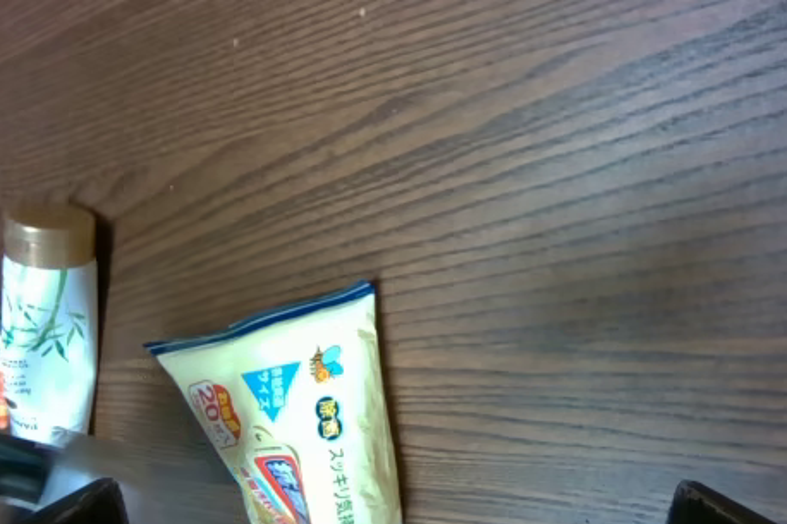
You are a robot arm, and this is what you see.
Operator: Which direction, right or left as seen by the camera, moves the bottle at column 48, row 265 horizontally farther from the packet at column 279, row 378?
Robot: left
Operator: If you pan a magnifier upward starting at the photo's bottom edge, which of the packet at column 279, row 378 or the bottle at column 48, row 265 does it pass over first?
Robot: the packet
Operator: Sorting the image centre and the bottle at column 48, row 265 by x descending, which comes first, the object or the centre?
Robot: the centre
